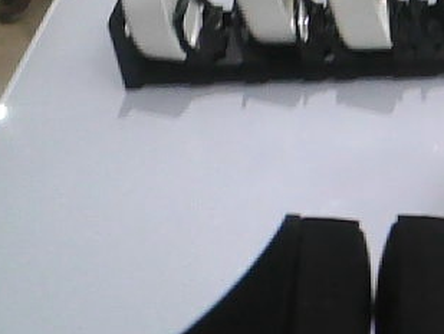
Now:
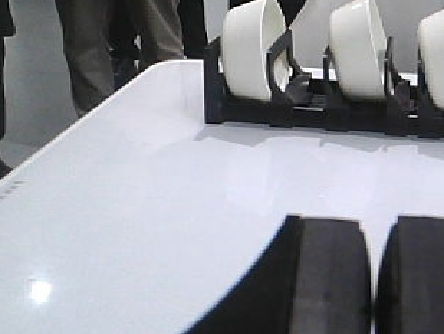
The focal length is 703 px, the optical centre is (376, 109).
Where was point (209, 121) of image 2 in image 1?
[128, 86]
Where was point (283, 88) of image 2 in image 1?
[196, 41]
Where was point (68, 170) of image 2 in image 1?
[3, 182]
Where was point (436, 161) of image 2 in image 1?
[353, 111]
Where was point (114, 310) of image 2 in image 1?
out of view
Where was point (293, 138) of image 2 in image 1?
[215, 98]
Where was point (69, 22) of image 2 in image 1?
out of view
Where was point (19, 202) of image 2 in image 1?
out of view
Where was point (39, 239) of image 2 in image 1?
out of view
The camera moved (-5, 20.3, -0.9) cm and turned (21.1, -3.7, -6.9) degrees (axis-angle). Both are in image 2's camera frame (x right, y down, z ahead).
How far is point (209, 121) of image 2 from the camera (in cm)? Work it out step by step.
Match in image 1: (128, 86)
Lens distortion: small
Without the rotation = (128, 86) rotated by (-21.1, 3.7, 6.9) degrees = (156, 322)
Parallax in y = 322 − 121 = 201 px
Pixels from centre = 322 − 109 = 213 px
Depth = (focal length × move down − pixels from centre × move ahead) / parallax = (703 × 20.3 − 213 × (-0.9)) / 201 = (14270.9 − (-191.7)) / 201 = 14462.6 / 201 = 72.0 cm
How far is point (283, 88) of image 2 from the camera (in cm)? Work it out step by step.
Match in image 1: (196, 41)
Lens distortion: small
Without the rotation = (196, 41) rotated by (-21.1, 3.7, 6.9) degrees = (233, 284)
Parallax in y = 284 − 88 = 196 px
Pixels from centre = 284 − 109 = 175 px
Depth = (focal length × move down − pixels from centre × move ahead) / parallax = (703 × 20.3 − 175 × (-0.9)) / 196 = (14270.9 − (-157.5)) / 196 = 14428.4 / 196 = 73.6 cm
